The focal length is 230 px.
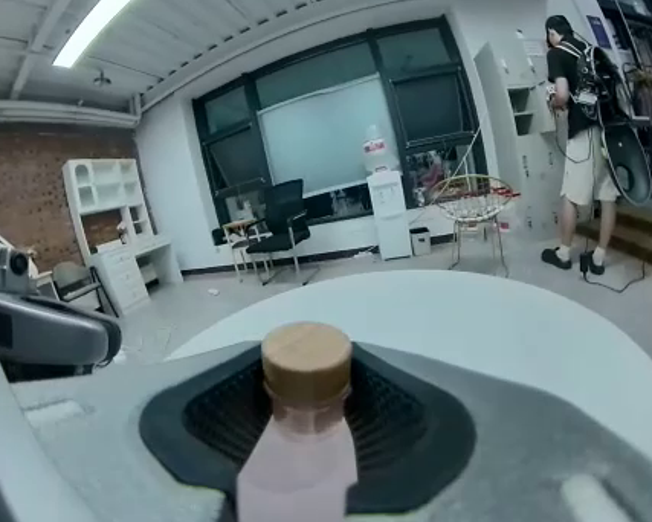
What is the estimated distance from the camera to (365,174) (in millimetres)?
2616

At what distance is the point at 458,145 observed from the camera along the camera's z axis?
2.261 meters

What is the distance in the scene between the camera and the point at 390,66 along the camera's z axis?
6.870ft

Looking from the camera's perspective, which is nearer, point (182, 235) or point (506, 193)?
point (506, 193)

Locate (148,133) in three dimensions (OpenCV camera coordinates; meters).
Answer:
(-2.703, -1.874, 2.614)

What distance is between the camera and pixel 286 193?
7.482 feet

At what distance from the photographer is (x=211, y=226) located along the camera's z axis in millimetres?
3018

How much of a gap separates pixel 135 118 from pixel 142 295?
2536 millimetres

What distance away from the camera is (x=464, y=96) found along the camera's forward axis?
6.558 ft

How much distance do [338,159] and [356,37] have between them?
1559mm

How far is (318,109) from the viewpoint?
243.8 centimetres

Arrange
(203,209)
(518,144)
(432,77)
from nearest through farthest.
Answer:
(518,144)
(432,77)
(203,209)

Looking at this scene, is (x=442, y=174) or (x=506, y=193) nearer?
(x=506, y=193)

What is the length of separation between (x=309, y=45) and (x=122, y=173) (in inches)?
119.90

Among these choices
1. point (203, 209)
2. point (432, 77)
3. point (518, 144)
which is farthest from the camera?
point (203, 209)

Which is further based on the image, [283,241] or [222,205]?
[222,205]

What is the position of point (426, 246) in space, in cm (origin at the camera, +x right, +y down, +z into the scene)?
(96.3, -12.4, 211.9)

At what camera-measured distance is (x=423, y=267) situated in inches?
75.73

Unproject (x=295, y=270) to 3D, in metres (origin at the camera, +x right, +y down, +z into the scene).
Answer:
(-0.338, 0.113, 2.549)

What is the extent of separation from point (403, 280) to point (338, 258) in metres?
2.251

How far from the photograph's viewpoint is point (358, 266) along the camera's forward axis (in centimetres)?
229.3

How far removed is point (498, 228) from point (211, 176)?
3.486m

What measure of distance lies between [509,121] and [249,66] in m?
2.987
